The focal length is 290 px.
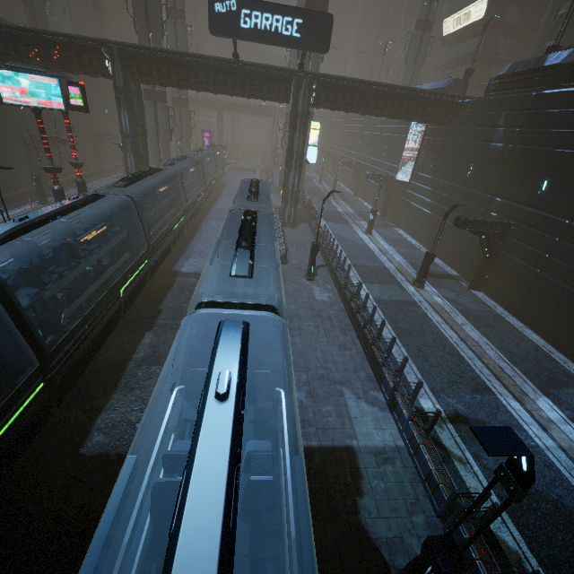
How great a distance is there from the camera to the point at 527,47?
124 feet

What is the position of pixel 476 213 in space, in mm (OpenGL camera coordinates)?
(13818, 5390, -20906)

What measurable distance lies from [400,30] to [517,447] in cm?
9152

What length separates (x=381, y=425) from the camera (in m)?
9.81

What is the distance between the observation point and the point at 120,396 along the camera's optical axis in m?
10.9

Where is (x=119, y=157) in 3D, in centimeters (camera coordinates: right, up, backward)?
(-2814, 2180, -4828)

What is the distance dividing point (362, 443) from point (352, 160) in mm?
49746

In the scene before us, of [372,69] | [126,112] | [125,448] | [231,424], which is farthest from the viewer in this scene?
[372,69]

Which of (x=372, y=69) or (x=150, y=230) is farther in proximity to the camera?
(x=372, y=69)

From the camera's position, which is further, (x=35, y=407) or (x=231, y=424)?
(x=35, y=407)

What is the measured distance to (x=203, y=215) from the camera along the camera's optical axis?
3155cm

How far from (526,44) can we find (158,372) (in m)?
57.1

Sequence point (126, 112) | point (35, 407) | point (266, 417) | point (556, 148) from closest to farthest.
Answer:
point (266, 417) → point (35, 407) → point (556, 148) → point (126, 112)

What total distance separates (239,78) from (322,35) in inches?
265

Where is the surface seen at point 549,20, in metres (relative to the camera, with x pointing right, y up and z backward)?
(25.58, 26.02, -27.98)

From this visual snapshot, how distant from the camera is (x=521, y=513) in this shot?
7902 mm

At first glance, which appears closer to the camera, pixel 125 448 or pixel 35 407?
pixel 35 407

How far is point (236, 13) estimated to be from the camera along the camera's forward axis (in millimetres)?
17734

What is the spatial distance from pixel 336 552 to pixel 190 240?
904 inches

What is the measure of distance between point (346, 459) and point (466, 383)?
6787 mm

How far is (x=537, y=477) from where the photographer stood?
29.0 ft

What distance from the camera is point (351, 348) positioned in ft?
43.2

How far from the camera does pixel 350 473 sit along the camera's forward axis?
27.3 feet
